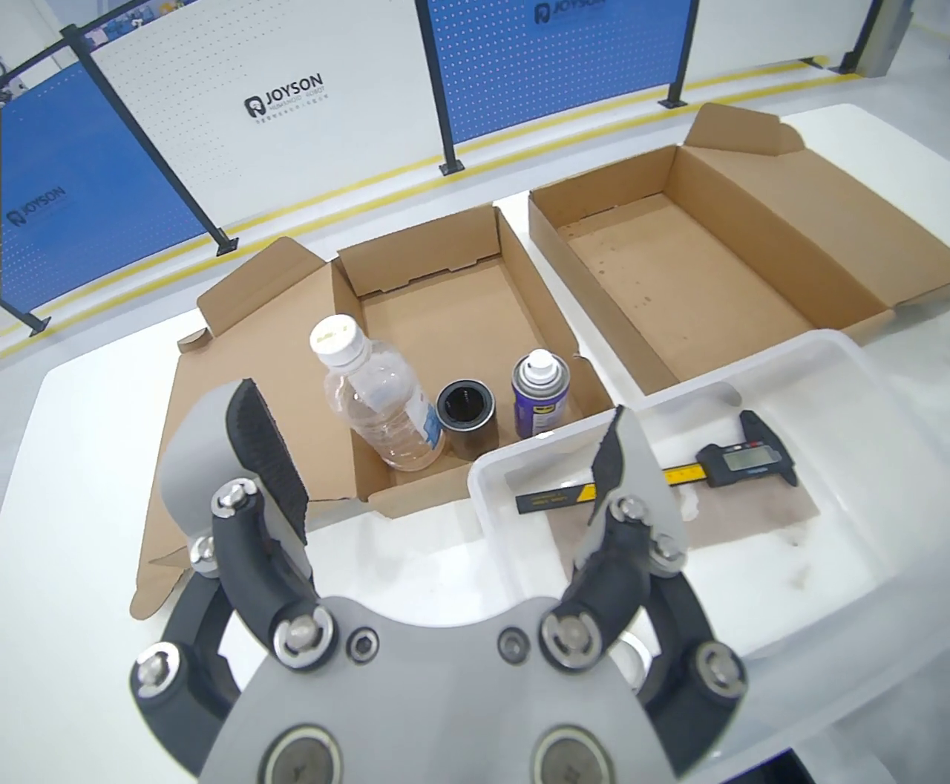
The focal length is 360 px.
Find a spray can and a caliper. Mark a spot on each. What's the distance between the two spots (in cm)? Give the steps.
Spray can: at (542, 397), depth: about 26.5 cm
Caliper: at (748, 460), depth: about 28.5 cm
Gap in the image plane: about 18.8 cm
Depth gap = 28.5 - 26.5 = 2.0 cm
Straight-line distance = sqrt(gap in the image plane^2 + depth gap^2) = sqrt(18.8^2 + 2.0^2) = 18.9 cm
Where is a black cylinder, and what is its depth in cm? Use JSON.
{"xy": [467, 416], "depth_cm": 31.8}
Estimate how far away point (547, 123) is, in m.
2.103
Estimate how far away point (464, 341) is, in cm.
41.9
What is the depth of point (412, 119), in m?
1.896
